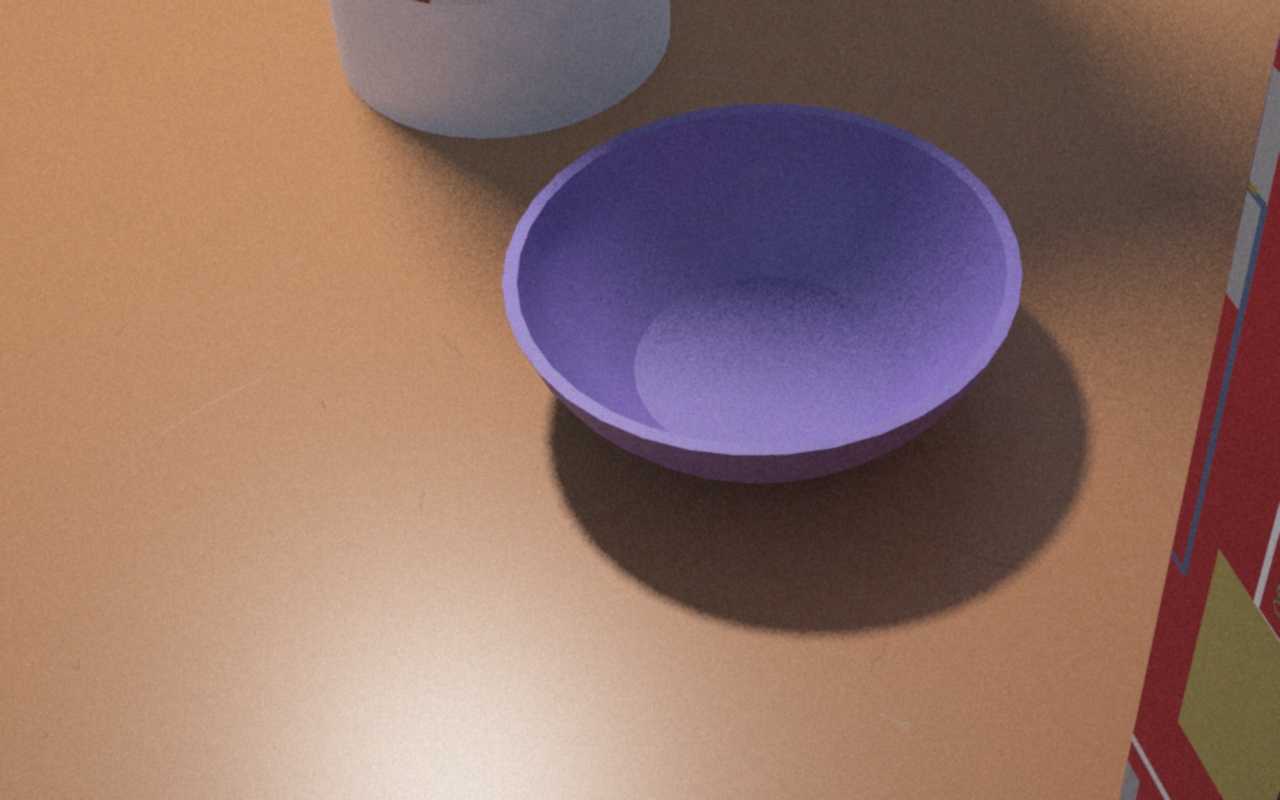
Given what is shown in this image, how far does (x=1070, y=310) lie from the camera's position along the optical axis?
1.438ft

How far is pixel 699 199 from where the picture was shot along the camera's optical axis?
44.6cm

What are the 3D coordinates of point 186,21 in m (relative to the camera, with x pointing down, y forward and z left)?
(-0.103, 0.536, 0.123)

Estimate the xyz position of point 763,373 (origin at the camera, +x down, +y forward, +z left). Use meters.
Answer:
(-0.006, 0.425, -0.027)

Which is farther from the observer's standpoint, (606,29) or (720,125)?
(606,29)

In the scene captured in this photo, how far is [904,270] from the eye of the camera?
1.422ft

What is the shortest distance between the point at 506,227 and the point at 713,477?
0.363 ft

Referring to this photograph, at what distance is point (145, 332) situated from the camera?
1.481ft

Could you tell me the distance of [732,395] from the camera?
0.421m

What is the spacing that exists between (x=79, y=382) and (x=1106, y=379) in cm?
22.7

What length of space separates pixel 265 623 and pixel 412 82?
0.156 m

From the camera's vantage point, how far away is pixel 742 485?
408 millimetres

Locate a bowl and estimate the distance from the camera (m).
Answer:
[762,289], 0.443 m

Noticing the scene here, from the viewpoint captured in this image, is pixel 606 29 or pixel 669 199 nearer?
pixel 669 199

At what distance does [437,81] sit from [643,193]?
7.2cm

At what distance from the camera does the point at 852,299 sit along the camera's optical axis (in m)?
0.439

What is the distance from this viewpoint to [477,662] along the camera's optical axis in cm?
38.1

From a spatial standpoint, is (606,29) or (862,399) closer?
(862,399)
